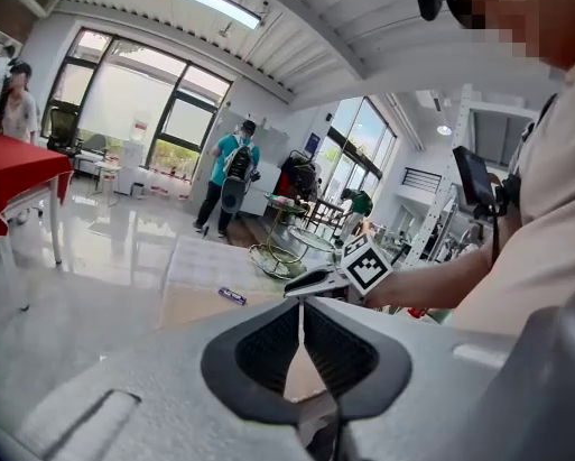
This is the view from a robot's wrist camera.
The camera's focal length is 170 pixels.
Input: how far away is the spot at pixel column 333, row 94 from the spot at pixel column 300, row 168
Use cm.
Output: around 150.1 centimetres
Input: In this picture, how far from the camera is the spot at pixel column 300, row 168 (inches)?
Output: around 127.4 inches
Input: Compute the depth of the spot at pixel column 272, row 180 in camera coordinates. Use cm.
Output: around 315.2 centimetres
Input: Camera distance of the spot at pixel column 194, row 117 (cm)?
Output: around 265.9 centimetres
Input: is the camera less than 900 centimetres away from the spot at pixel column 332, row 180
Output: yes
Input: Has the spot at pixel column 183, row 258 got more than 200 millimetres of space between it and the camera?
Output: yes
